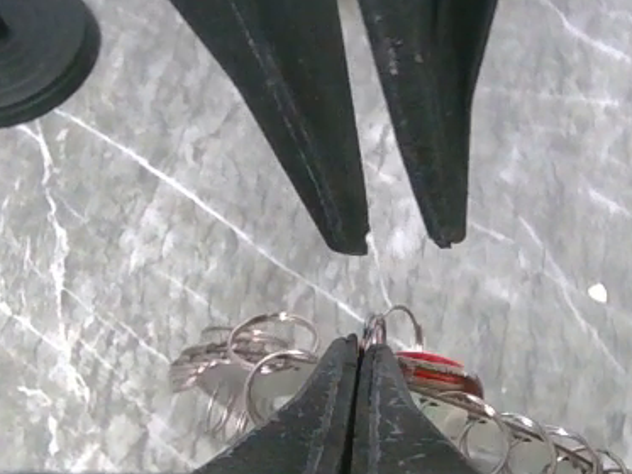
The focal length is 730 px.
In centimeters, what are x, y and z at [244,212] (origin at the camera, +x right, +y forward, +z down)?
(-3.7, 40.1, -1.3)

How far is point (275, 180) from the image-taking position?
40.8 centimetres

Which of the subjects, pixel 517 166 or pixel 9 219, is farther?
pixel 9 219

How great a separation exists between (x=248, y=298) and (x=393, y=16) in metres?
0.28

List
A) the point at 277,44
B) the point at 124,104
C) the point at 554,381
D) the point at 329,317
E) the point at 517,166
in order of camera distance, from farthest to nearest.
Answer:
1. the point at 124,104
2. the point at 517,166
3. the point at 329,317
4. the point at 554,381
5. the point at 277,44

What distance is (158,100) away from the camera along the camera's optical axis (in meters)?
0.45

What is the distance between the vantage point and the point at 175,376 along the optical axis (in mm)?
355

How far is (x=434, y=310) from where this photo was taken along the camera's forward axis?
1.168 feet

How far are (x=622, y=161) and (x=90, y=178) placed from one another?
0.964ft

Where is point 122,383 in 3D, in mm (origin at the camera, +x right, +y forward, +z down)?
(-93, 365, 72)

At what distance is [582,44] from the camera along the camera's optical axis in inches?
16.53

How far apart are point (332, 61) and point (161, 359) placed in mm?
250

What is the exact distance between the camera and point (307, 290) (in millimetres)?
373

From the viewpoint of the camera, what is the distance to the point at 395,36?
0.11 meters

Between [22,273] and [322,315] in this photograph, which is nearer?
[322,315]

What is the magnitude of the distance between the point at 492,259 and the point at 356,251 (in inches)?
9.07

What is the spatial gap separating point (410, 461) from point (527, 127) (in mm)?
344

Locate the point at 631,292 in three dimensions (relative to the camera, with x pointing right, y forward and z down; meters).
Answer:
(0.155, 0.343, 0.027)

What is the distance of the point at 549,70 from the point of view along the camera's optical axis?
0.41m

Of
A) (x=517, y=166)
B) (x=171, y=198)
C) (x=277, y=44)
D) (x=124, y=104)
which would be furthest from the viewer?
(x=124, y=104)

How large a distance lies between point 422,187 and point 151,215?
0.30 metres

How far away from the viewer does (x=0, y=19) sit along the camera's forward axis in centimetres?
46.1

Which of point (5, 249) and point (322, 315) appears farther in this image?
point (5, 249)
